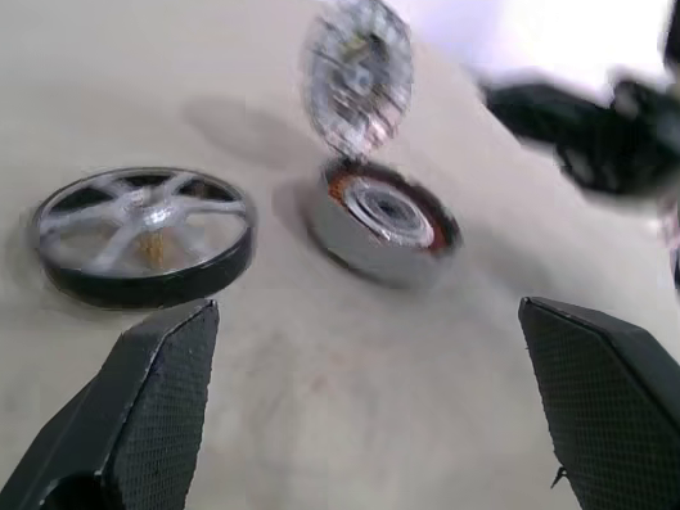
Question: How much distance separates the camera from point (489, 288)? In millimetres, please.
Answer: 321 millimetres

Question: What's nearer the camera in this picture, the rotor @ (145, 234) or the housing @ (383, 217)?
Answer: The rotor

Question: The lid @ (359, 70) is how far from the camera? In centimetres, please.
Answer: 29.4 centimetres

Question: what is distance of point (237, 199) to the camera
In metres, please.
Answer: 0.221 metres

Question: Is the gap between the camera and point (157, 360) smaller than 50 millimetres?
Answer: Nope

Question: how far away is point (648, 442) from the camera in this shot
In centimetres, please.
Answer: 6.5 centimetres

